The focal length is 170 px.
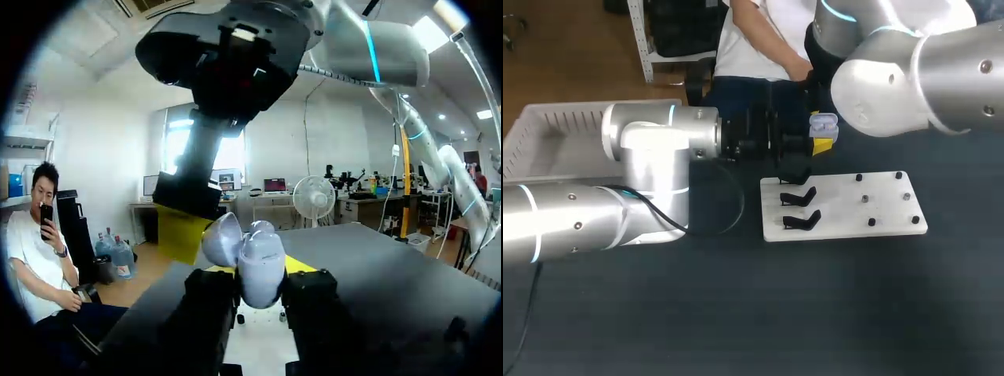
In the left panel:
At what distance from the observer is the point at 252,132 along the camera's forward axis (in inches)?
112.24

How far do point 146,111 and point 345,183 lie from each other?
3.58 metres

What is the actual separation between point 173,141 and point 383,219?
3.56m

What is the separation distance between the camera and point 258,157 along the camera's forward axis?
284.9 cm

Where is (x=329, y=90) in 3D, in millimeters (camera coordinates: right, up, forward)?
(1447, 1855, 2510)

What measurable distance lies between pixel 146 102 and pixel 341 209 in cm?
351.9

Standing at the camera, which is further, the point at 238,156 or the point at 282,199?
the point at 238,156

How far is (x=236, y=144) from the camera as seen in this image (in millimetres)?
2892

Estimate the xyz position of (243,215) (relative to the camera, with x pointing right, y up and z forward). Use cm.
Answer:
(-10.4, -44.2, 268.0)

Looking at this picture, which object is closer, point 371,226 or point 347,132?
point 371,226

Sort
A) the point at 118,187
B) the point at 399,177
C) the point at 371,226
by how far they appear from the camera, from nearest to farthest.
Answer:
the point at 371,226, the point at 118,187, the point at 399,177

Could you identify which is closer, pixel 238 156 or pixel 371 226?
pixel 371 226

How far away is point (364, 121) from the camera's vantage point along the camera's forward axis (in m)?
2.48

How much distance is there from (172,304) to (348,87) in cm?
356.7

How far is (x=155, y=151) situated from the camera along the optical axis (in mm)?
2842

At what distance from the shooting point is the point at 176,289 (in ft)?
0.88

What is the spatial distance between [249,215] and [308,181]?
1611 mm

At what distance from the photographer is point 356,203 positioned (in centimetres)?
136.4

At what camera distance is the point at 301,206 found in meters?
1.19

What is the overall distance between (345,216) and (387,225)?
0.53 meters

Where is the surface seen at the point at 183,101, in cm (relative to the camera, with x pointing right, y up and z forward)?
(-126.9, 161.5, 266.5)

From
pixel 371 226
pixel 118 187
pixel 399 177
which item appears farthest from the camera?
pixel 399 177

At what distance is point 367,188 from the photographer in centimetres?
235.7
